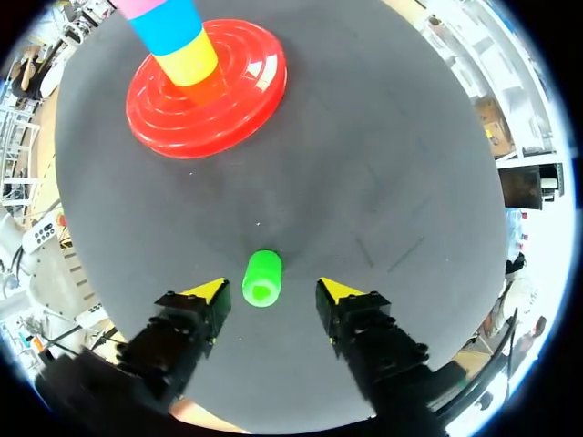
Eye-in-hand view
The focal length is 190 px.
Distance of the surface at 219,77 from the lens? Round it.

~13 cm.

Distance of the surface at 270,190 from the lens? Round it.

~16 cm.

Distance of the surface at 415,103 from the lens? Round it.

~16 cm.

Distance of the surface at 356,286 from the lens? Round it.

~17 cm.

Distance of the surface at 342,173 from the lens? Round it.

~16 cm.

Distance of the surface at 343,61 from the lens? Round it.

~16 cm.

